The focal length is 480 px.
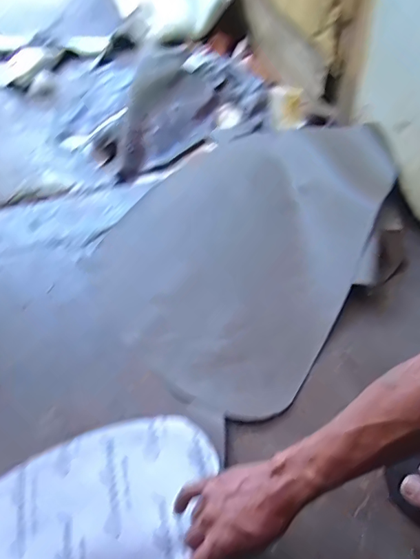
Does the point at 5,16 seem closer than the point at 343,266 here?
No

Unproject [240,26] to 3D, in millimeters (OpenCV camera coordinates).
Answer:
(79, -642, 1264)

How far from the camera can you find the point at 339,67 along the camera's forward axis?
946 millimetres

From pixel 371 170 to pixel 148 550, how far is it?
62.9 cm

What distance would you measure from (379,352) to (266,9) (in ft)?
2.783

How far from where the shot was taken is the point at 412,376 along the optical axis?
39.4 cm

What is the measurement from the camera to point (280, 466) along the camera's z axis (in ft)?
1.522

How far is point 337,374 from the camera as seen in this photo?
0.675m

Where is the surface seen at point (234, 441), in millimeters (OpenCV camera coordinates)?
(30, 202, 589)

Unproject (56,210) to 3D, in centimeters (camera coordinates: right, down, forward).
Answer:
(-26.9, -12.1, 86.4)

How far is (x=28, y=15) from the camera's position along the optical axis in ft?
5.440

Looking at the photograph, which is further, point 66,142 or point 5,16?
point 5,16

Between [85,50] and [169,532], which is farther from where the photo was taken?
[85,50]

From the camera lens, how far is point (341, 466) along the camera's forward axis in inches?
16.97

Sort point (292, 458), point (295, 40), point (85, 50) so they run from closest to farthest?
1. point (292, 458)
2. point (295, 40)
3. point (85, 50)

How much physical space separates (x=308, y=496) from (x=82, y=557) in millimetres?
272

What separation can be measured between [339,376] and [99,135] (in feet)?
2.622

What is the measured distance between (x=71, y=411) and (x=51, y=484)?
0.092m

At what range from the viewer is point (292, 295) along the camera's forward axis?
0.709 m

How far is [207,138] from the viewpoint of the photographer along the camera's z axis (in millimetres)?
1079

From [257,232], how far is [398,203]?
0.239 meters

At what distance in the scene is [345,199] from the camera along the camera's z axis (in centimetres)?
76.2

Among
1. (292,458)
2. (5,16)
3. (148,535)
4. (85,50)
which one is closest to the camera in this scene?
(292,458)
